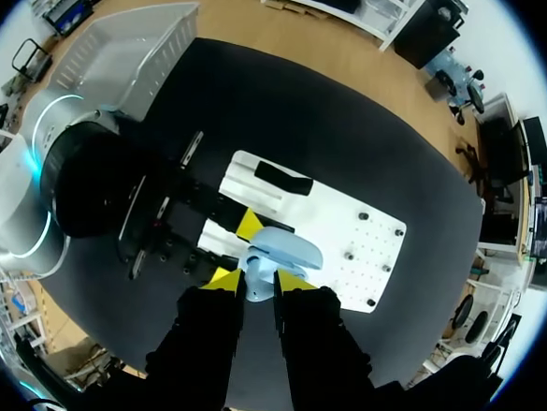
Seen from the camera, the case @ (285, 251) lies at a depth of 117 mm.
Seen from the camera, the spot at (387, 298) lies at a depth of 281 mm.
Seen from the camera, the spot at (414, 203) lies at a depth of 290 mm.
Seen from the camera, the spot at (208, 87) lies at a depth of 254 mm.
